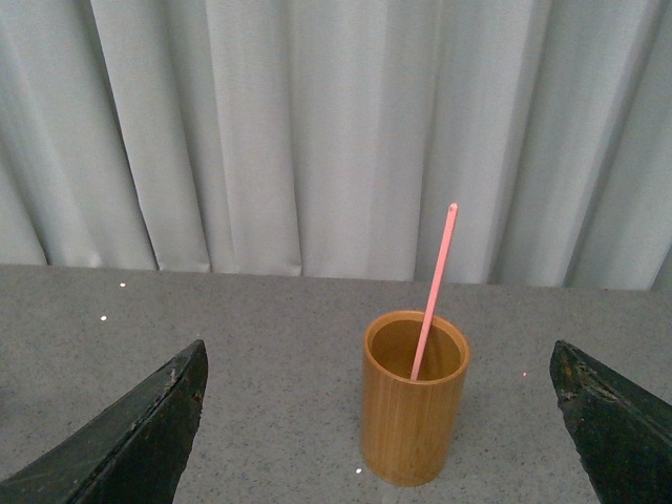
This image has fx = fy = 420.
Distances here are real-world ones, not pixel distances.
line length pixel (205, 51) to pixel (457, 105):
32 cm.
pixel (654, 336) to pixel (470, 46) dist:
43 cm.
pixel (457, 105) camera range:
53 cm.
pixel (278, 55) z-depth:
49 cm.
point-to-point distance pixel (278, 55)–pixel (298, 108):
7 cm.
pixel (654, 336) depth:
52 cm.
